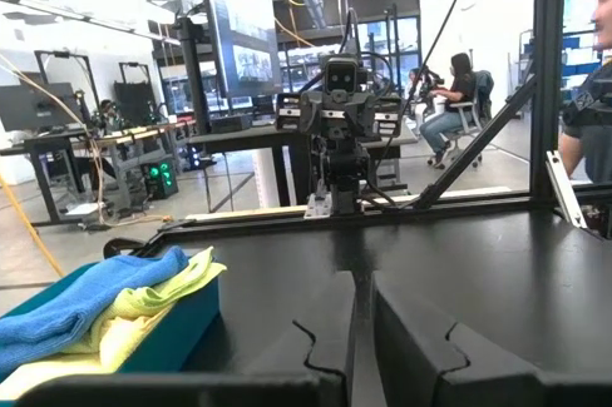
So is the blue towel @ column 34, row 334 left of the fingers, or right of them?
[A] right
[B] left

B

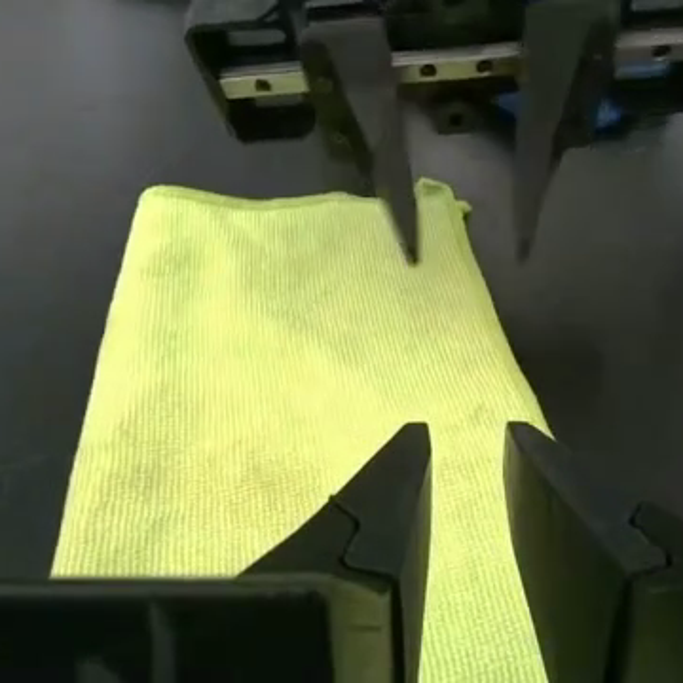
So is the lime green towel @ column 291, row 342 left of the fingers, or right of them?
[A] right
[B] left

B

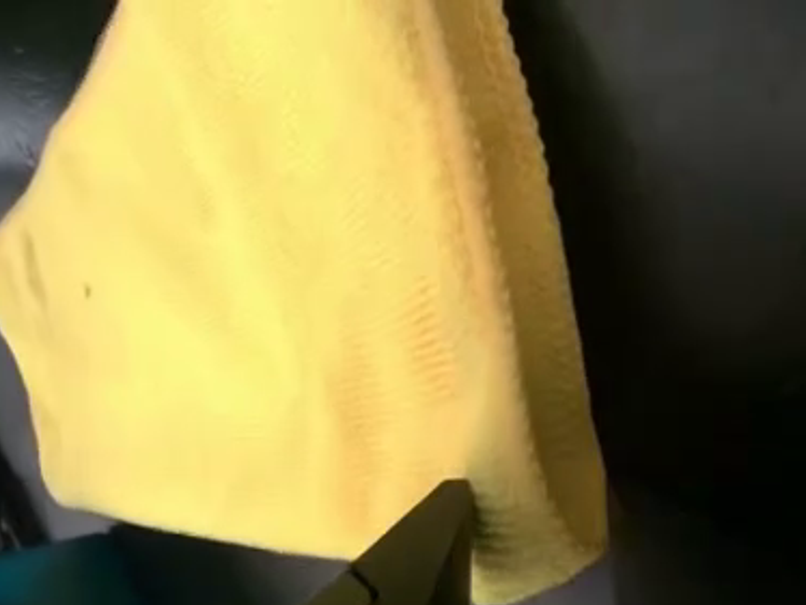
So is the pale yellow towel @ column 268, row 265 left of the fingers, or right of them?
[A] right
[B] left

B

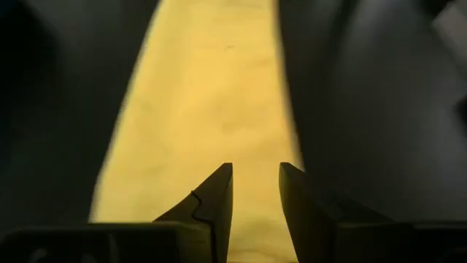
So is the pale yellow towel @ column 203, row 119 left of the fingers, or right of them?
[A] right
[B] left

B

